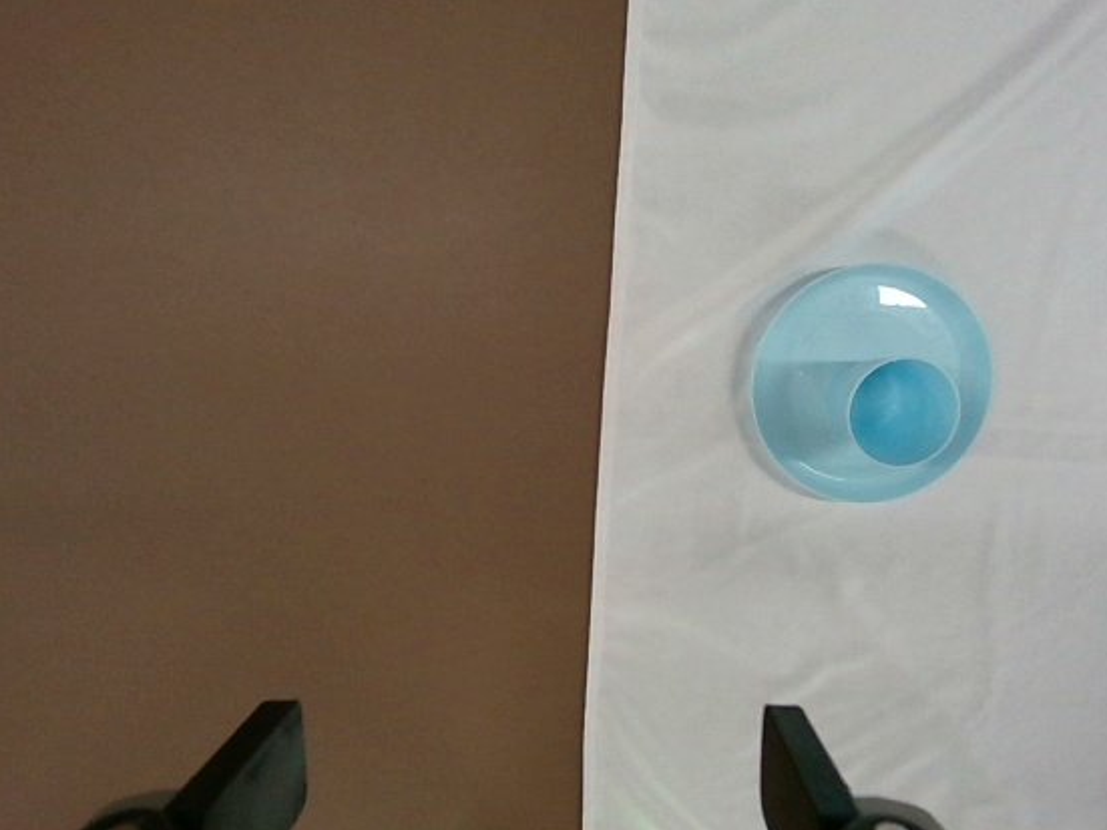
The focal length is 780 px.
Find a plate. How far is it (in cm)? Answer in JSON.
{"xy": [858, 314], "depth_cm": 59.7}
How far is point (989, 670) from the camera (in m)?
0.650
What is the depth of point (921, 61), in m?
0.565
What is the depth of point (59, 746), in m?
0.689
